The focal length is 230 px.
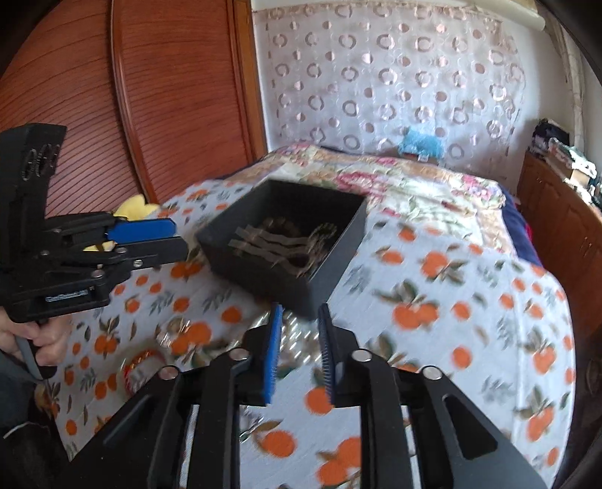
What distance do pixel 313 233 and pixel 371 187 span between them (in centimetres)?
83.8

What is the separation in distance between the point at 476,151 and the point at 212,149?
194.3 centimetres

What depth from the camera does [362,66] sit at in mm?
1389

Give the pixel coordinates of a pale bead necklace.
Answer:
(297, 338)

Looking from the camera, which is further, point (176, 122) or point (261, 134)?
point (261, 134)

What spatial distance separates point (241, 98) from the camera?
1.082 meters

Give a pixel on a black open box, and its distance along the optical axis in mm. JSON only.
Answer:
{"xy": [285, 236], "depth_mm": 246}

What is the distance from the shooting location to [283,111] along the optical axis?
1.951 m

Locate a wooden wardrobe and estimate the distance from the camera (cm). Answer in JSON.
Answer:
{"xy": [150, 94], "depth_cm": 62.4}

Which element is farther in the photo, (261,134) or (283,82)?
(261,134)

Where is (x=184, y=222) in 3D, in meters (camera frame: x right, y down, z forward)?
(-0.186, -0.051, 0.340)

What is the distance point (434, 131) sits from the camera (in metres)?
1.492

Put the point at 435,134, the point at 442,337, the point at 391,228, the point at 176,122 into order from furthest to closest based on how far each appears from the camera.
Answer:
the point at 435,134
the point at 176,122
the point at 391,228
the point at 442,337

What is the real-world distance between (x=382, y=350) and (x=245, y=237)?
18.3 cm

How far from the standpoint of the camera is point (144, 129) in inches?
26.62

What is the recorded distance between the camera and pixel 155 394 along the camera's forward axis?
0.051 metres

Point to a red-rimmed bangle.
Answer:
(140, 367)

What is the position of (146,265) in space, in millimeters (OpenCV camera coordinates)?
(-99, 8, 125)

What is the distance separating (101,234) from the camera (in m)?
0.132

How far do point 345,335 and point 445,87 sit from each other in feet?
6.783

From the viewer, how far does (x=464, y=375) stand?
0.430 feet
